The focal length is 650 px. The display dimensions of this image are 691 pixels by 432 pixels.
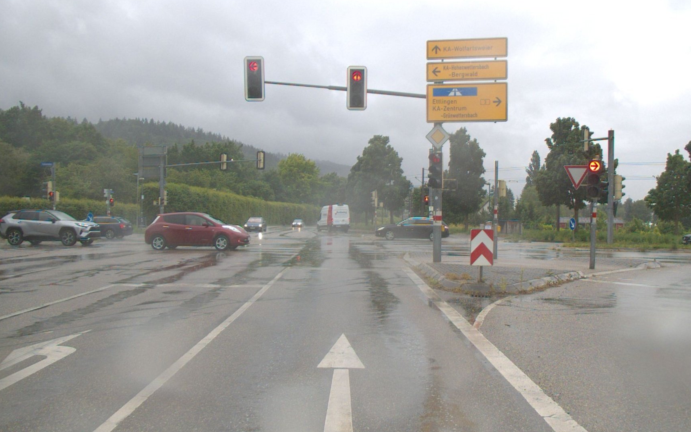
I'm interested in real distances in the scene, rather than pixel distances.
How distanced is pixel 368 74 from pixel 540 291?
9.90 m

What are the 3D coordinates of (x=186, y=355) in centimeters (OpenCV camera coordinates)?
(-169, 142, 700)

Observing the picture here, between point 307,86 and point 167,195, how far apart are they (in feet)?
110

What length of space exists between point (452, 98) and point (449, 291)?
883cm

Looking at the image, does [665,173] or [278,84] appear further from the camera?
[665,173]

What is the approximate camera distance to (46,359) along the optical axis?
684 cm

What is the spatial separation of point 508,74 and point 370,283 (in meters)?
9.81

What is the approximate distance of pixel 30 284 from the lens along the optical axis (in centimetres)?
1383

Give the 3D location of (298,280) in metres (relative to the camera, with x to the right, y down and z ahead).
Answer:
(-1.07, 1.39, 14.74)

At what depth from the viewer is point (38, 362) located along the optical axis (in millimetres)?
6642

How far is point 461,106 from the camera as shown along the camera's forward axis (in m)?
20.9

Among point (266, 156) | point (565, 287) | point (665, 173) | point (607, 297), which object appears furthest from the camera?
point (665, 173)

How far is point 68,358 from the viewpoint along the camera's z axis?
6848mm

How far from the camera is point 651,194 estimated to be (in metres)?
66.2

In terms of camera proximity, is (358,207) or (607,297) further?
(358,207)

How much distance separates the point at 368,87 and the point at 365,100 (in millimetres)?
398

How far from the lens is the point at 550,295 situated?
1340 cm

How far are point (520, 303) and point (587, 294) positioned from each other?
2.53m

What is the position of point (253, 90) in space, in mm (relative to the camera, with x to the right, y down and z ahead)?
(-2990, -3881, 21118)

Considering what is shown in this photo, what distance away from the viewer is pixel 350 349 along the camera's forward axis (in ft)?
24.4

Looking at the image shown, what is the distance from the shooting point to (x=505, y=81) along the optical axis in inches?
816

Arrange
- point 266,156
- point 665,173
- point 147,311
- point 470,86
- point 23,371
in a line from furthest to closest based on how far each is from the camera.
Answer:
point 665,173, point 266,156, point 470,86, point 147,311, point 23,371

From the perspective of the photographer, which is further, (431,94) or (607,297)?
(431,94)
